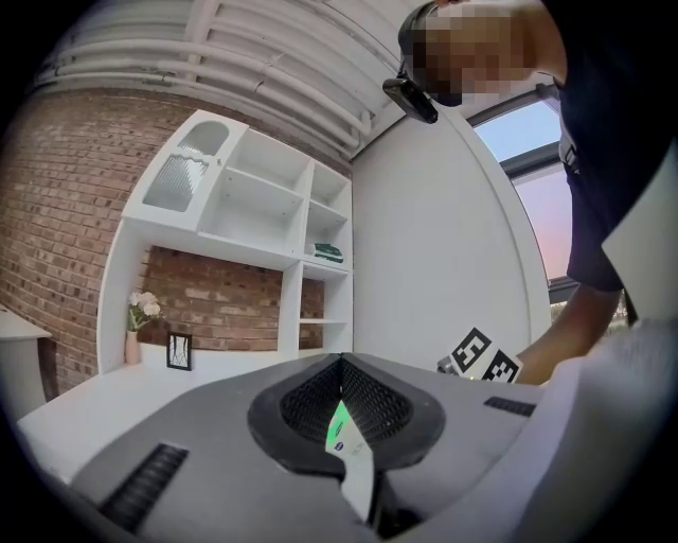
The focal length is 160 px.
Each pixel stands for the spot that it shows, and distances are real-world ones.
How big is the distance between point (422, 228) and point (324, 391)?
1.041 metres

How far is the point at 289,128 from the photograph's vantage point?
1.160 m

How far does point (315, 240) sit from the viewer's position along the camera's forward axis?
103.3 centimetres

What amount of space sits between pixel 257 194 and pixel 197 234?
38.5cm

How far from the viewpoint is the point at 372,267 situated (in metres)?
1.181

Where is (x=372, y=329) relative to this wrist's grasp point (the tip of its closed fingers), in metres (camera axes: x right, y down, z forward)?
(0.211, 0.354, 0.959)

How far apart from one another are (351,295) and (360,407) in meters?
0.760

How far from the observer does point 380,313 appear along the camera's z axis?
1.045 metres

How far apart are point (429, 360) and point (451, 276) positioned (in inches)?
18.35

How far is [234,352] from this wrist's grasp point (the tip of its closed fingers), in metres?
0.771

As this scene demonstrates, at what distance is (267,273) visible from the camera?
871 millimetres

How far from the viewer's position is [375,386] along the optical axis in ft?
0.235

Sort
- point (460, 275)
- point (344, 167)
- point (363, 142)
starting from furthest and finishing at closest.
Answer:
point (344, 167)
point (363, 142)
point (460, 275)

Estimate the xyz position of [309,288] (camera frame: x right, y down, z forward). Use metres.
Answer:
(-0.204, 0.116, 1.026)

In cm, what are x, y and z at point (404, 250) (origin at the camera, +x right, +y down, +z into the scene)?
(41.1, -13.3, 99.4)

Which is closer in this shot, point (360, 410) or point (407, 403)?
point (407, 403)

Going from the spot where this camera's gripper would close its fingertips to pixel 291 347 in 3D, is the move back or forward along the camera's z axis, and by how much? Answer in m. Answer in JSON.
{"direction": "forward", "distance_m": 0.498}

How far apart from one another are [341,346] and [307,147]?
170.2cm

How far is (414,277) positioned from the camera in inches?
35.73

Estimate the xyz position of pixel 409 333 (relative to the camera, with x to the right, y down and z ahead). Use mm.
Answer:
(401, 366, 861)

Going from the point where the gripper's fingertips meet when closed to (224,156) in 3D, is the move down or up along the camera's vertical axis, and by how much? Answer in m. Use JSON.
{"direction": "up", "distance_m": 0.546}

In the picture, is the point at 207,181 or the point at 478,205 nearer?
the point at 207,181

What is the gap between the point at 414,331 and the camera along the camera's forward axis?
0.840m

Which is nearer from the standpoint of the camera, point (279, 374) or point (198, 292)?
point (279, 374)

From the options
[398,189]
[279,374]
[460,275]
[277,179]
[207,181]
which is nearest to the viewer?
[279,374]

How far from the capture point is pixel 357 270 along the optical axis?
4.244ft

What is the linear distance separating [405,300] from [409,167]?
100.7cm
